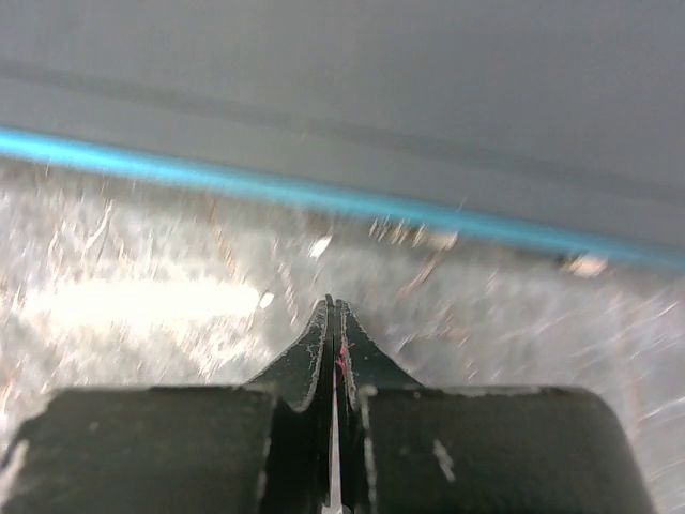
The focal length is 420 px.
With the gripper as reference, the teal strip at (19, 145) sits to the left.
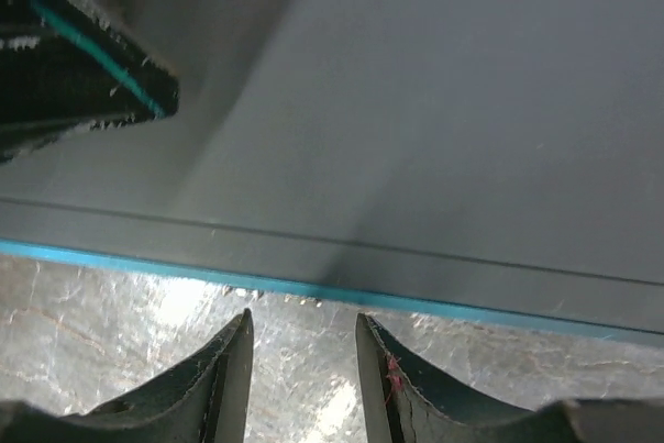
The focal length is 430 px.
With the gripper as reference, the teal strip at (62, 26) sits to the left.
